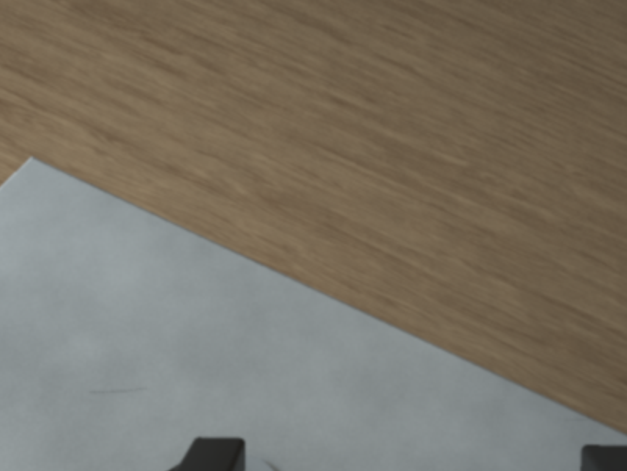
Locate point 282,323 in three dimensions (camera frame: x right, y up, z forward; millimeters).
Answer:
(-12, -34, 265)

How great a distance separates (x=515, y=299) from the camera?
3.737ft

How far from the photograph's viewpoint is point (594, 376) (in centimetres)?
108.1

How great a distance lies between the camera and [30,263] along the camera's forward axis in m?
0.26

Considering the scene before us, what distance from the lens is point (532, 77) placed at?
4.819 ft

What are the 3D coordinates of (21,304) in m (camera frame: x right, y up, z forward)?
(-0.105, -0.024, 0.255)

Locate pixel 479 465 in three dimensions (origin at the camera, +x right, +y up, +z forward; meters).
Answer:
(0.061, -0.084, 0.246)

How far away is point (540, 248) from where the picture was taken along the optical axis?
1.21 metres

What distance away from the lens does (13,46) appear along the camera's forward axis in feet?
4.20

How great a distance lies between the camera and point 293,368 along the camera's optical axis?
0.26 m

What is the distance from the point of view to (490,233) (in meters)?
1.21

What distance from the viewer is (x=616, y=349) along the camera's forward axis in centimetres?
111.4
